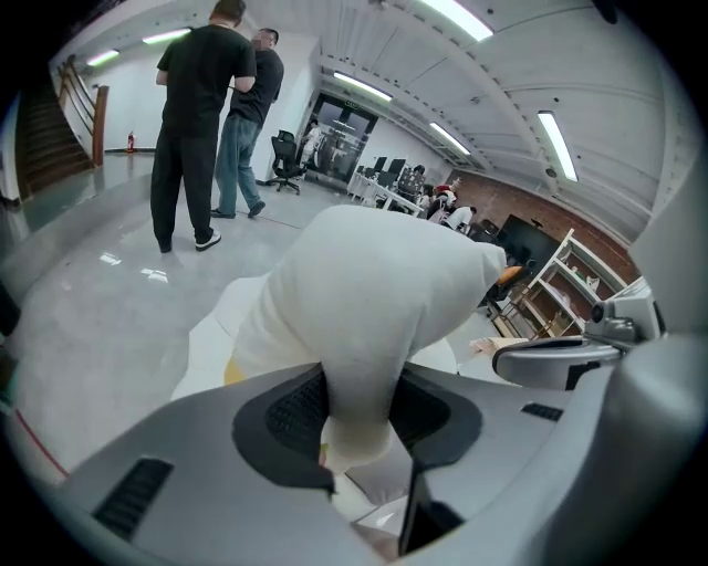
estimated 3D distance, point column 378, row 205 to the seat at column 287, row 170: 5.8 ft
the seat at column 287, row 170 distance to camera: 7.9 ft
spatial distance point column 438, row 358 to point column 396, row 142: 18.4 ft
